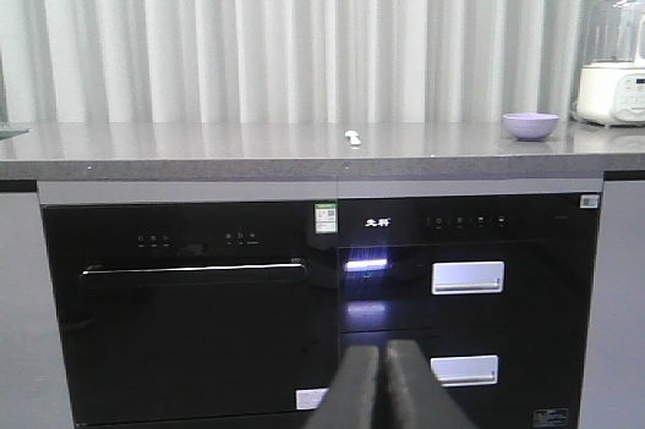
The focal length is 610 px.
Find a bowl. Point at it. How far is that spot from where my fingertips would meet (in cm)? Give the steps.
Where the fingertips would meet: pixel (379, 382), depth ≈ 12.0 cm
Bowl: pixel (526, 125), depth ≈ 144.8 cm
Ahead = object depth − fingertip depth = 144.8 − 12.0 = 132.8 cm
Right of the fingertips ≈ 35.3 cm
Down from the fingertips ≈ -28.3 cm
Distance = √(ahead² + right² + down²) = √(132.8² + 35.3² + (-28.3)²) = 140.3 cm
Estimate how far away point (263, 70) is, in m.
1.827
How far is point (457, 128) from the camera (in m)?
1.710
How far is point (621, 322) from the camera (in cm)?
144.5
